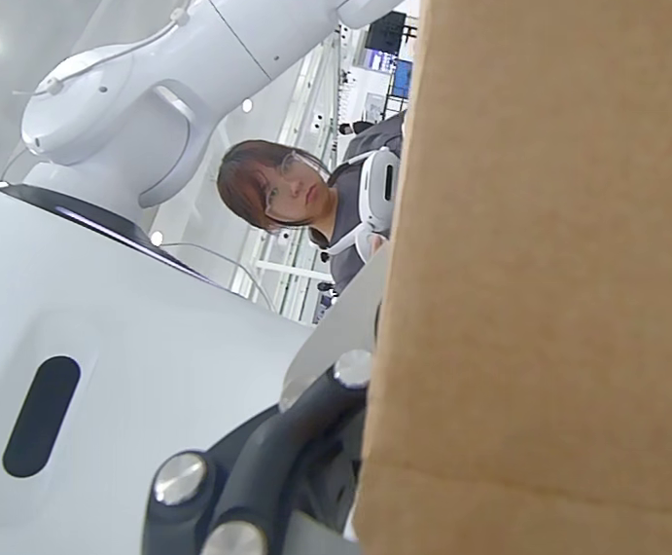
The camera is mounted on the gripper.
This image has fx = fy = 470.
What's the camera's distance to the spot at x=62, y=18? 407.1cm
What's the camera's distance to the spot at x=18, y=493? 30.3cm
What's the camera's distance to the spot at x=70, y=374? 32.1cm
